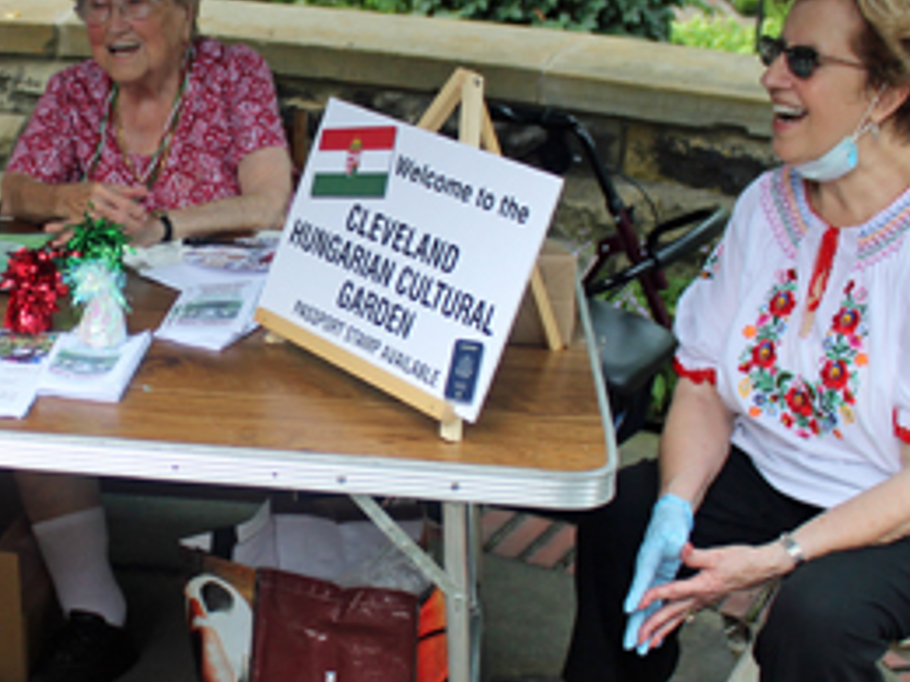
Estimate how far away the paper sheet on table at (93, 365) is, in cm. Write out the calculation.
Endpoints: (37, 393), (151, 335)
Physical size: about 17.9 cm
Size in pixels = sqrt((151 - 37)^2 + (393 - 335)^2) = 128 px
Focal length: about 1490 px
Distance = focal length * physical size / size in pixels = 1490 * 17.9 / 128 = 208.4 cm
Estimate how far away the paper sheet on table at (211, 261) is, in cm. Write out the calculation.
Endpoints: (125, 263), (278, 244)
Physical size: about 27.0 cm
Size in pixels = sqrt((278 - 125)^2 + (263 - 244)^2) = 154 px
Distance = focal length * physical size / size in pixels = 1490 * 27.0 / 154 = 261.2 cm
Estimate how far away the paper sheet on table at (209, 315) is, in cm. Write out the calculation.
Endpoints: (155, 334), (256, 323)
Physical size: about 16.1 cm
Size in pixels = sqrt((256 - 155)^2 + (334 - 323)^2) = 102 px
Distance = focal length * physical size / size in pixels = 1490 * 16.1 / 102 = 235.2 cm
